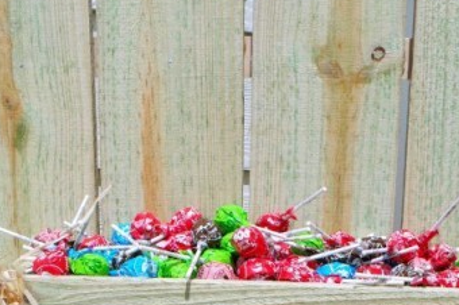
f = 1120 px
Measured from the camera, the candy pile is 98.8 centimetres away.
